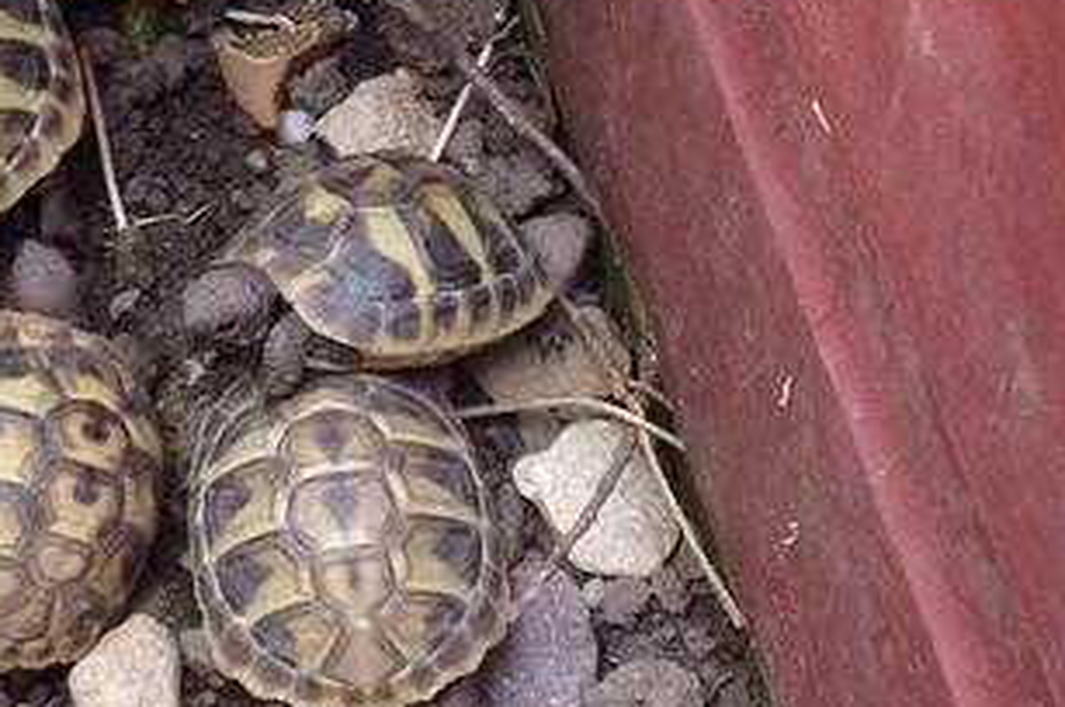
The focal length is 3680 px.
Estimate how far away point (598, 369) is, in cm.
64.3
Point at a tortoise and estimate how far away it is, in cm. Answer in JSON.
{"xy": [372, 268], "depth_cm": 62.2}
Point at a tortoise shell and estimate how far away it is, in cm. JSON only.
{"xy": [22, 490], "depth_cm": 60.4}
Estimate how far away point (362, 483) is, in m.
0.608
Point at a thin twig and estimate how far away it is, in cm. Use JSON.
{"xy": [431, 32], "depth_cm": 67.1}
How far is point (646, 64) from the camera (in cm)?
60.9
